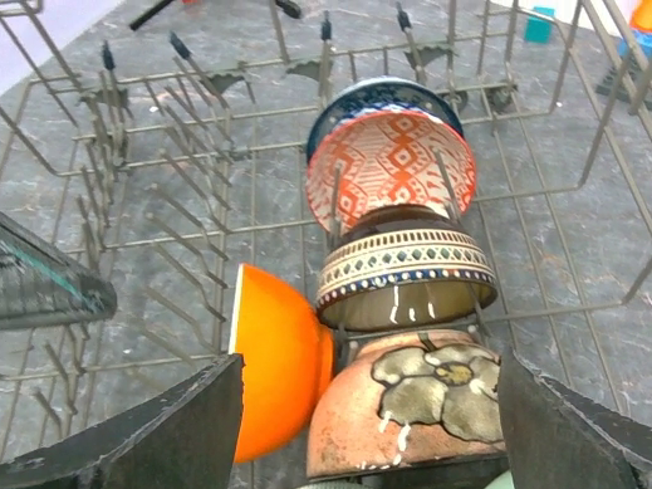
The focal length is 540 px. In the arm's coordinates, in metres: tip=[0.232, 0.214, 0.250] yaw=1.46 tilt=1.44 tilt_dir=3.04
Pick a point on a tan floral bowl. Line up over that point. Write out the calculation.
Tan floral bowl: pixel (406, 411)
Where the gripper would land: (392, 458)
Offset right in the picture ≈ 0.006 m
Offset up in the picture ≈ 0.019 m
Picture right, in the arm's axes = (cos(yaw), sin(yaw)) = (cos(1.46), sin(1.46)) = (0.111, 0.994)
Picture up, in the arm's axes = (-sin(yaw), cos(yaw)) = (-0.994, 0.111)
Move = offset right × picture right + offset up × picture up = 0.006 × (0.111, 0.994) + 0.019 × (-0.994, 0.111) = (-0.018, 0.008) m
Goal = tip + move = (0.232, 0.214) + (-0.018, 0.008) = (0.214, 0.222) m
Length of the move = √((-0.018)² + 0.008²) = 0.01970 m
Already lined up (within 0.02 m)? 0.01970 < 0.02, so yes
